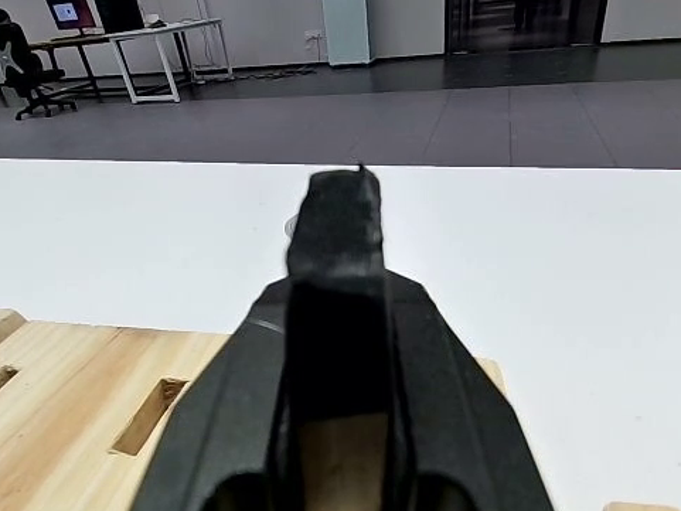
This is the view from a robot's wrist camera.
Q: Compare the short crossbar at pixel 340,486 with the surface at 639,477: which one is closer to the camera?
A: the short crossbar at pixel 340,486
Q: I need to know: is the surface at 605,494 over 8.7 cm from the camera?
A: yes
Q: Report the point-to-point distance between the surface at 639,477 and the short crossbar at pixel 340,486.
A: about 12.6 cm
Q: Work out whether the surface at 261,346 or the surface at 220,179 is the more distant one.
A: the surface at 220,179
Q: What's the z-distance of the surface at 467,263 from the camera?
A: about 25.7 cm
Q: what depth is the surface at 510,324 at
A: about 21.1 cm
